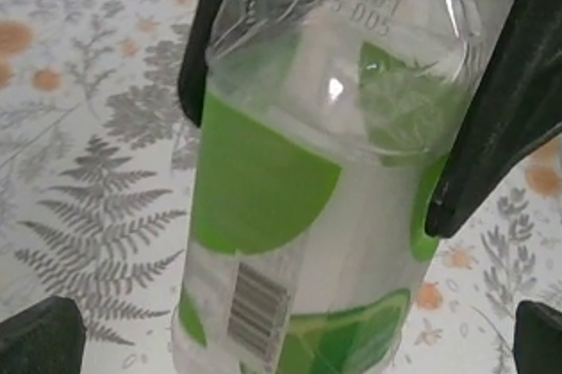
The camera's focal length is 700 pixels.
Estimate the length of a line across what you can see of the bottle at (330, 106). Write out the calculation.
Actual size ≈ 5.1 cm
Edge pixels: (209, 69), (451, 143)
Size in the image = √((451 − 209)² + (143 − 69)²) = 253 px
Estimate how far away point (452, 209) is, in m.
0.133
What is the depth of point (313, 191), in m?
0.138
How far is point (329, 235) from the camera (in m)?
0.144
